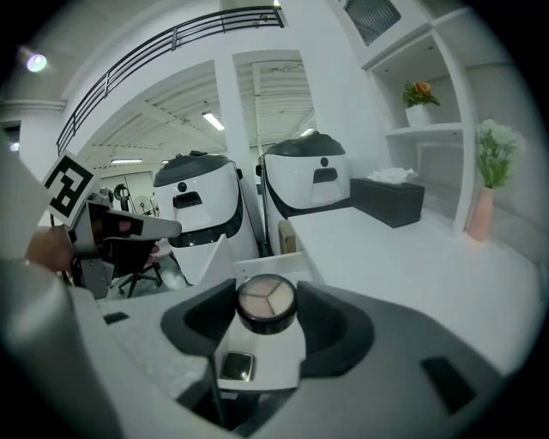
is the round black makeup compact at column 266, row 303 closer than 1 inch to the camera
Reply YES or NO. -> NO
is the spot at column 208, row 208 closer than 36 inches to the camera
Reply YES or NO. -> YES
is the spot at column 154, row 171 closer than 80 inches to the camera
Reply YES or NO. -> NO
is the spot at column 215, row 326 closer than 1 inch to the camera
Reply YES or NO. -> NO
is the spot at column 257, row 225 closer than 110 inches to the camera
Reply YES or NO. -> YES
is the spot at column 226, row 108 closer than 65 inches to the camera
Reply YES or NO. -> YES
